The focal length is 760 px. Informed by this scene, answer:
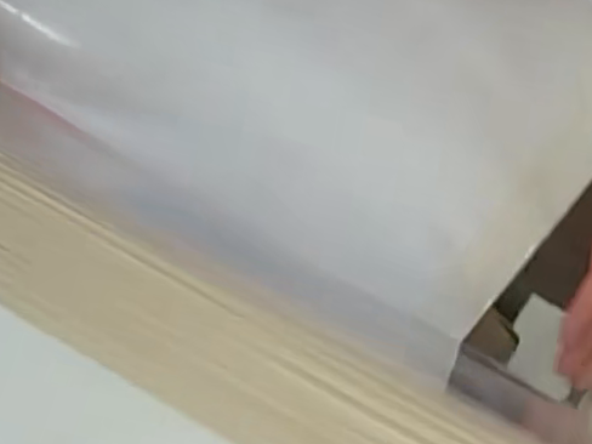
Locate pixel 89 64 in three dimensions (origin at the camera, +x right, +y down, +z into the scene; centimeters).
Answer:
(-15.3, -11.9, 58.1)

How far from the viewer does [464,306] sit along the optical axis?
20.24 inches

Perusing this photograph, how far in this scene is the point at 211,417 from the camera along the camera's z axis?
0.248 meters

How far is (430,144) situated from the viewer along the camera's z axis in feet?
1.780

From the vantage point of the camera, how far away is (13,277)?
264 mm

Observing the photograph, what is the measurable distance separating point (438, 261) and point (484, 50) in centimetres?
15.4

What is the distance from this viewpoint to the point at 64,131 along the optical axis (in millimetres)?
567

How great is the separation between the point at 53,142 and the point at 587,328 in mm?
397

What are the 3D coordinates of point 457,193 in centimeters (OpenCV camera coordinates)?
(11.5, -2.0, 52.9)

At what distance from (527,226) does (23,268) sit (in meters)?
0.353

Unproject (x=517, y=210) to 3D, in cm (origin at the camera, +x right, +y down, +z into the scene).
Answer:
(15.4, -0.8, 51.7)

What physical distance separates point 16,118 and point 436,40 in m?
0.305

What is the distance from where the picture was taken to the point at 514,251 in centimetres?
51.5

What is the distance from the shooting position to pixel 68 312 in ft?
0.843

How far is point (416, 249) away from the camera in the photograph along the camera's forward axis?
1.742 feet

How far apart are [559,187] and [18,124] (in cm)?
38.0

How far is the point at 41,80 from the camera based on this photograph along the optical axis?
56.7cm
